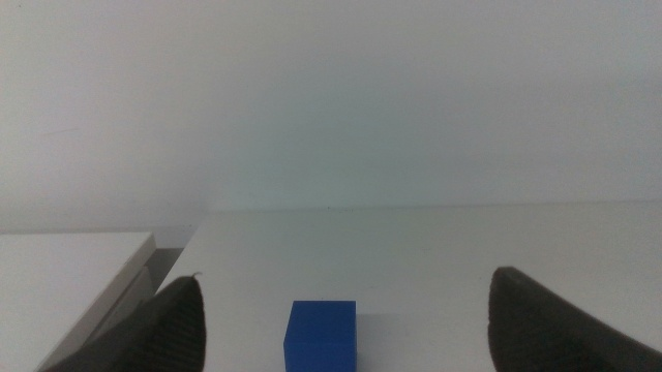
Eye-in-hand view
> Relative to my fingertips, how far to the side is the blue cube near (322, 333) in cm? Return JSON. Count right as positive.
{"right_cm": -1.1}
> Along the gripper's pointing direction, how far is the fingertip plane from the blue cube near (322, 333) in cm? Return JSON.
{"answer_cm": 18.2}
